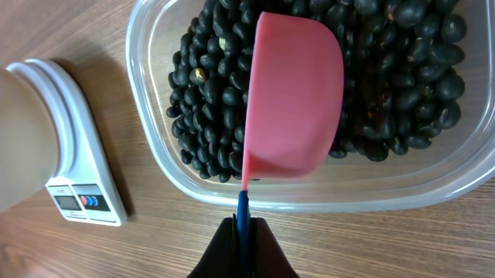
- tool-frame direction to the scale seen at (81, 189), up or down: down
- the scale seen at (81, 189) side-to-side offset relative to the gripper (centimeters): 20.9 to the left
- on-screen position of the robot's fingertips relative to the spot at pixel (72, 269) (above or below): above
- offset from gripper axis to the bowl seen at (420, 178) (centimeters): 6.2 to the right; 2.2 up
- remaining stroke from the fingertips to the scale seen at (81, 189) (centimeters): 18.7
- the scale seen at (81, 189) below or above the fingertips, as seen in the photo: above
